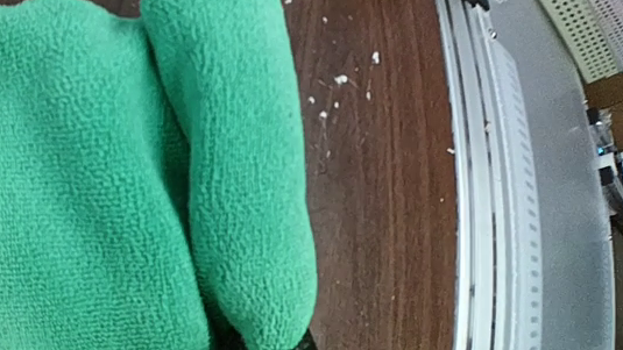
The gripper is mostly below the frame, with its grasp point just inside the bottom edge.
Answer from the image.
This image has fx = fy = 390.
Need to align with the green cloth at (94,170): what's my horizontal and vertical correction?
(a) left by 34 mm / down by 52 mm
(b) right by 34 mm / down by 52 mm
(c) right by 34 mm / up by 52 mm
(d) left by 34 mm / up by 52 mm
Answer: d
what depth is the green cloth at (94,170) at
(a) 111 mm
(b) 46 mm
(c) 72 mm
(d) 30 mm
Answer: c
